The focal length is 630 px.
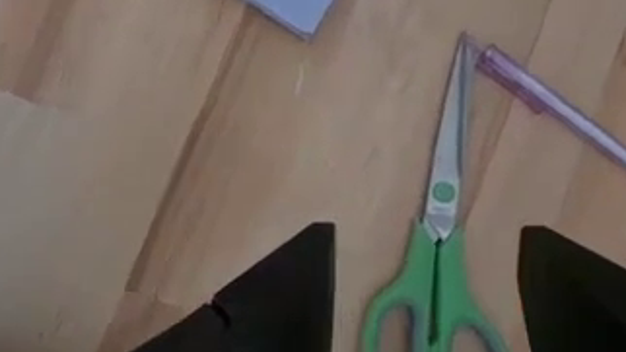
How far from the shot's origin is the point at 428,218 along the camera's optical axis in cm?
30.6

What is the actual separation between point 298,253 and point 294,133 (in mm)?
205

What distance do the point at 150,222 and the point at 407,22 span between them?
5.96 inches

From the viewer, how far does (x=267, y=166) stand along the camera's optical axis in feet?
0.964

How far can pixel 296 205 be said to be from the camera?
297mm

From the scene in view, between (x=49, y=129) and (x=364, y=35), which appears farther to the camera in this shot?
(x=364, y=35)

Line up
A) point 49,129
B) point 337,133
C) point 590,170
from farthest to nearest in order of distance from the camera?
point 590,170 → point 337,133 → point 49,129

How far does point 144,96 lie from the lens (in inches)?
11.14

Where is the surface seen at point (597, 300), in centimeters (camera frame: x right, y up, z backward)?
(3.5, -1.5, -7.4)

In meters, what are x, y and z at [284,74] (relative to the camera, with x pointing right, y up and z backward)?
(-0.012, 0.047, -0.293)

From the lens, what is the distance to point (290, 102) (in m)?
0.294

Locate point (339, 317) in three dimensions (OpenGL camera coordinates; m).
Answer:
(0.013, -0.067, -0.303)

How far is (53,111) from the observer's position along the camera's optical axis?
0.277 meters

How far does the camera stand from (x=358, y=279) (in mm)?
304

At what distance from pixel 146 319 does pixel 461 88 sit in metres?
0.182

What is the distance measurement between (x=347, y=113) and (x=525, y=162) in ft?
0.320

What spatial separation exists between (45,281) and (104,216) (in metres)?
0.035

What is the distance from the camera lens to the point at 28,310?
279mm

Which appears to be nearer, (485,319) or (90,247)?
(90,247)

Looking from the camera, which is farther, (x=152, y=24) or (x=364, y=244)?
(x=364, y=244)

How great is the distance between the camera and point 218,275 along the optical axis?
0.292 metres

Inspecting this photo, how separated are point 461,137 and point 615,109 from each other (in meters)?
0.091

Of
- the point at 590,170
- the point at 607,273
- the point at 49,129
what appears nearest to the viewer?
the point at 607,273
